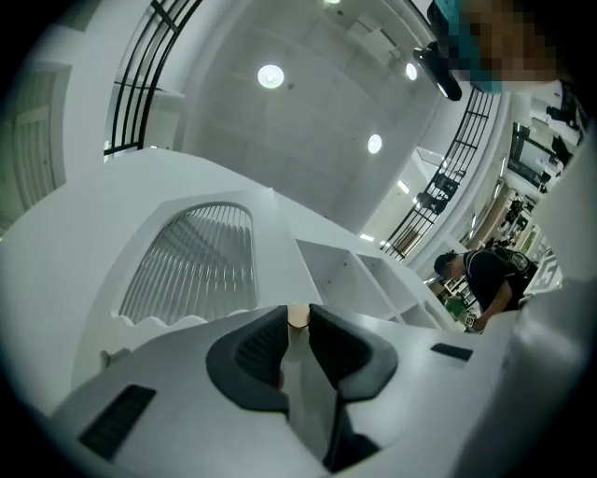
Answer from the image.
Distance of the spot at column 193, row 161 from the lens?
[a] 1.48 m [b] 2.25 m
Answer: [a]
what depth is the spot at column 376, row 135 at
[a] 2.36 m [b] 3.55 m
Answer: [b]
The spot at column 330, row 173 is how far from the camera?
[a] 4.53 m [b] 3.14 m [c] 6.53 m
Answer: [a]
